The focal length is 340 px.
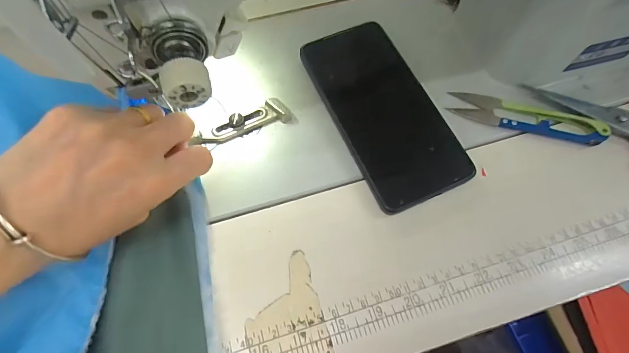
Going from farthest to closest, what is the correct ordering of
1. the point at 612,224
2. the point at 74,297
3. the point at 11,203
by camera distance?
the point at 612,224
the point at 74,297
the point at 11,203

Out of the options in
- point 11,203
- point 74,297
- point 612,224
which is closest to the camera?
point 11,203

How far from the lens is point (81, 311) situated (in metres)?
0.20

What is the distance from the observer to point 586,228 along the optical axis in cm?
24.3

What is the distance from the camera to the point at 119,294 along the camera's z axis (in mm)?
213

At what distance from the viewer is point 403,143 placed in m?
0.26

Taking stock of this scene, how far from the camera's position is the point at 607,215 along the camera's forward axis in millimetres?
250

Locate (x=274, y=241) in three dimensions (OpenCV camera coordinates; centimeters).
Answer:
(-2.8, 4.6, 24.5)

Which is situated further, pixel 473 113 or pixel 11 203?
pixel 473 113

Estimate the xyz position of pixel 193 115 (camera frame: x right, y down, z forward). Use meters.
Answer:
(-0.096, -0.048, 0.269)

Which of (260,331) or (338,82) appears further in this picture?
(338,82)

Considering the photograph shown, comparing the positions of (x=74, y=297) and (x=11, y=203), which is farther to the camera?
(x=74, y=297)

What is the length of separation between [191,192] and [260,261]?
0.07 meters

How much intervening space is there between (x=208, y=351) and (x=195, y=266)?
0.173 feet

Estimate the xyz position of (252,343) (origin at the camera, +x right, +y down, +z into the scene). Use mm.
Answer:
(-40, 107, 219)

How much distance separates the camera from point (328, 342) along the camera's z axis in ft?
0.72

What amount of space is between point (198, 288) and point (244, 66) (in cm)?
18.8

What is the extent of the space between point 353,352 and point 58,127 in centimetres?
21.3

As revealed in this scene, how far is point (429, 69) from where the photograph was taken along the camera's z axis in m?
0.30

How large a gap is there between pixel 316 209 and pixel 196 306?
0.337 ft

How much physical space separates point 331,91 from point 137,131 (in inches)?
5.91

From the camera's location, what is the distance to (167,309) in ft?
0.70

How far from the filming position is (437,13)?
315 millimetres
